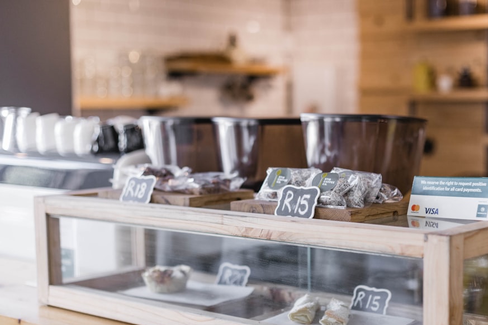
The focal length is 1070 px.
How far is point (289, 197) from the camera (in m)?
1.89
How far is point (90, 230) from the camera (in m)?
2.32
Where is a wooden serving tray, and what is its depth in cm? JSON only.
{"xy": [328, 211], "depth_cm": 182.8}
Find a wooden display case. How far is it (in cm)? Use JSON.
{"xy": [293, 264], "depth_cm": 190.6}
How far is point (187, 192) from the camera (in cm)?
206.6
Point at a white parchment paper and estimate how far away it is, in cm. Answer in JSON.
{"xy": [195, 294], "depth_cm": 212.8}
